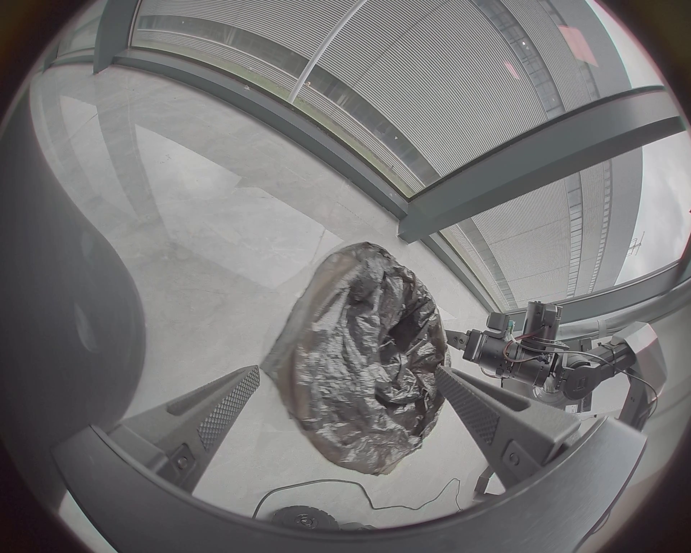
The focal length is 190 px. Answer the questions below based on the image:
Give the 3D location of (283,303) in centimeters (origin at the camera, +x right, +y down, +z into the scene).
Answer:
(-12.5, 5.1, 36.0)

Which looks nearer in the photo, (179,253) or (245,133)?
(179,253)

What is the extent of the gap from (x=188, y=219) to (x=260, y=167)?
0.682 feet

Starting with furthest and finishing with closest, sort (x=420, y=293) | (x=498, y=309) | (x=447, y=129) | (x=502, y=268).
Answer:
(x=498, y=309)
(x=502, y=268)
(x=447, y=129)
(x=420, y=293)

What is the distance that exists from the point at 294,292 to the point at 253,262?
0.10 meters

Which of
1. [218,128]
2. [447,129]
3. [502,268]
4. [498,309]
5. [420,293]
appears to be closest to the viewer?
[420,293]

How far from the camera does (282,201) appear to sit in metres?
0.40

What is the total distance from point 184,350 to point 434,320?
0.39m

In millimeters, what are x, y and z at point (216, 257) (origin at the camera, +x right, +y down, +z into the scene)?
(-234, -36, 295)

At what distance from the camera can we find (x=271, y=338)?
1.092ft

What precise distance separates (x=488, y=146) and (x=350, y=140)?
428 millimetres

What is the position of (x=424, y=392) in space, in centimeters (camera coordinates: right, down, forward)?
(10.4, 15.2, 21.2)

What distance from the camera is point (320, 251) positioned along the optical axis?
1.425 ft

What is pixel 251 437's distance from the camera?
0.24m

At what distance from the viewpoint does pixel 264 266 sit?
0.35m

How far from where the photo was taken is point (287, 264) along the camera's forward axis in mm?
380

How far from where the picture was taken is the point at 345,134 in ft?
1.65

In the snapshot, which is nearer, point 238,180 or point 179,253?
point 179,253

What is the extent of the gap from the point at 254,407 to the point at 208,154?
518 mm

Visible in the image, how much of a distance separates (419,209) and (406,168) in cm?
15.5

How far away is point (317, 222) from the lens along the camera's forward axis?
44.3 cm

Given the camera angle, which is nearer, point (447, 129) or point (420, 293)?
point (420, 293)

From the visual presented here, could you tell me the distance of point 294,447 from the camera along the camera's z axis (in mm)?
287
